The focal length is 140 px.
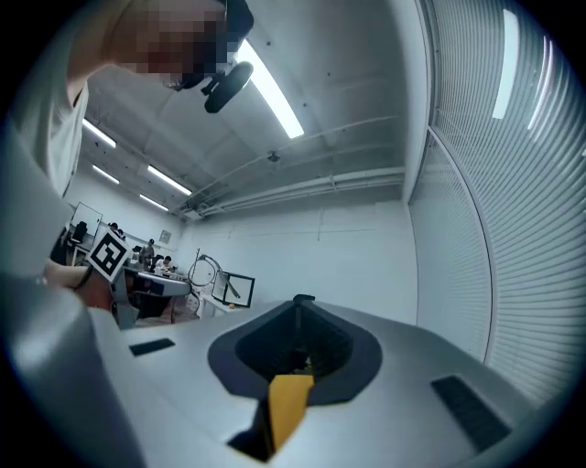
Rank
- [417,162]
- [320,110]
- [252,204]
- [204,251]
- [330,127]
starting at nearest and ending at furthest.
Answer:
[417,162] → [320,110] → [330,127] → [252,204] → [204,251]

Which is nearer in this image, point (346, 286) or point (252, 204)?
point (346, 286)

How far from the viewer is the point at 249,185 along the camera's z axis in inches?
133.78

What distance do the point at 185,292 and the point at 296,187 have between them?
212.9 cm

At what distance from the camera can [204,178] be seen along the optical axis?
346.8 cm

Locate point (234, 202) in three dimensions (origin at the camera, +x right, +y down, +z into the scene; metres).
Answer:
(-1.426, -0.682, 2.901)

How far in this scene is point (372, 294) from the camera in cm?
152.1

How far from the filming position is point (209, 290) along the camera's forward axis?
263.4cm

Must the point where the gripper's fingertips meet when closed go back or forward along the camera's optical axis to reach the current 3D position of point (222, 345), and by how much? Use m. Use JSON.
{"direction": "back", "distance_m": 0.057}

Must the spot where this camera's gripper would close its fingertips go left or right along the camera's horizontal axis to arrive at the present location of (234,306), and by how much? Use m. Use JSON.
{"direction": "left", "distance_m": 0.907}

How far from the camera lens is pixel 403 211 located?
1715mm

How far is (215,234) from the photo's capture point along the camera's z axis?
376.8 centimetres

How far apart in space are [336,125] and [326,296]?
8.723 ft

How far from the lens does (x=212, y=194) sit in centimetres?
372.3

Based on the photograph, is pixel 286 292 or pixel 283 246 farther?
pixel 283 246

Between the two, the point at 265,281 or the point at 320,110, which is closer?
the point at 320,110

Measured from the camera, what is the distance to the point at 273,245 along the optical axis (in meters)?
2.62

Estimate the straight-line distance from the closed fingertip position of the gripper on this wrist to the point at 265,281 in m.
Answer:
2.47

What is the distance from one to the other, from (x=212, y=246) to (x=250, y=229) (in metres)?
1.49

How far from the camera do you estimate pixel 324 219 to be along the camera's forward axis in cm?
233.7

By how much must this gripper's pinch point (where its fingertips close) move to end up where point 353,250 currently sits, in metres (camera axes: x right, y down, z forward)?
(0.798, 0.206, 1.781)

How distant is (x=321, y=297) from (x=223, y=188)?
361.8 cm

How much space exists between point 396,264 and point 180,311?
431.8 cm

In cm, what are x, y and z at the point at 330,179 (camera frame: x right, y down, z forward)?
(46.1, -75.6, 186.1)

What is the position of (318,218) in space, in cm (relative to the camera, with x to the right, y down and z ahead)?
(34.7, -24.5, 240.6)

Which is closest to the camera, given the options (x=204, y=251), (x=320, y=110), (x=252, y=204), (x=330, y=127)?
(x=320, y=110)

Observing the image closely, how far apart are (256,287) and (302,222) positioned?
1476 mm
